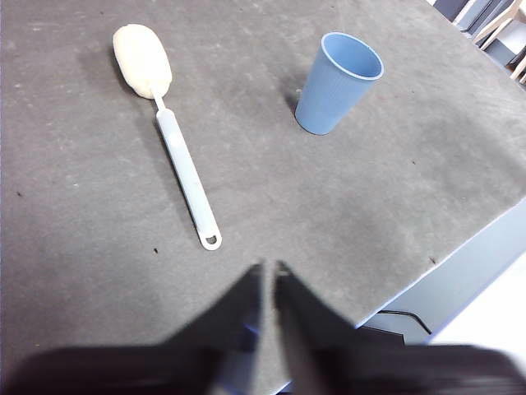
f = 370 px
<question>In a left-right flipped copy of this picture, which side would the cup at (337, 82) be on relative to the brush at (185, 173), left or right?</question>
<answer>left</answer>
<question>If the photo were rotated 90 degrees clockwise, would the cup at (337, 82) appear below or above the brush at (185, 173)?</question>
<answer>below</answer>
